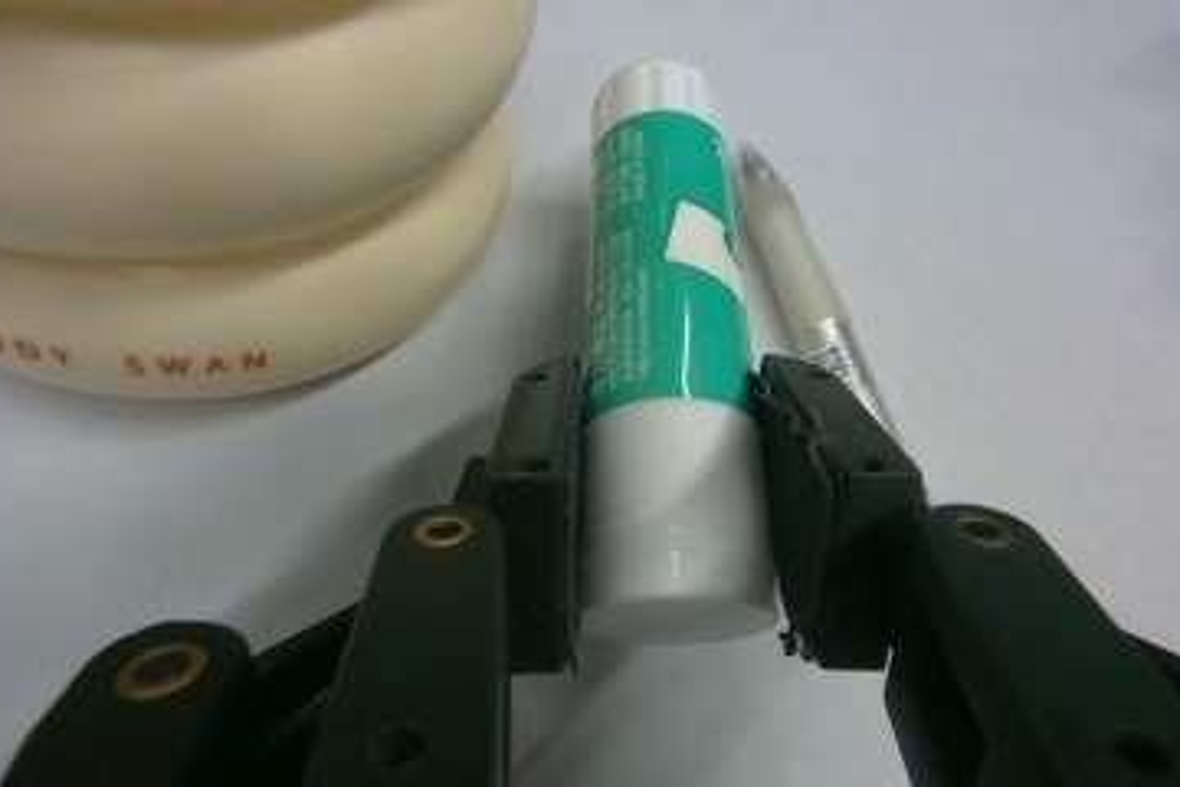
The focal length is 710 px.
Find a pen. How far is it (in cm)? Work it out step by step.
Position in the image: (807, 296)
Endpoints: (780, 309), (831, 285)
Apparent span = √((831 − 780)² + (309 − 285)²) = 56 px
True span ≈ 1.2 cm
Depth = focal length × true span ÷ apparent span = 710 × 1.2 ÷ 56 = 15.2 cm
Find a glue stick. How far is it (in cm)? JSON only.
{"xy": [676, 549], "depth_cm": 7.6}
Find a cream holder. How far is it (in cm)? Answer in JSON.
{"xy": [234, 322], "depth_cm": 9.5}
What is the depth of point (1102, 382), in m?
0.166
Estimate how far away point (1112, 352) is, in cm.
17.2
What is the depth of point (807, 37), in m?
0.211
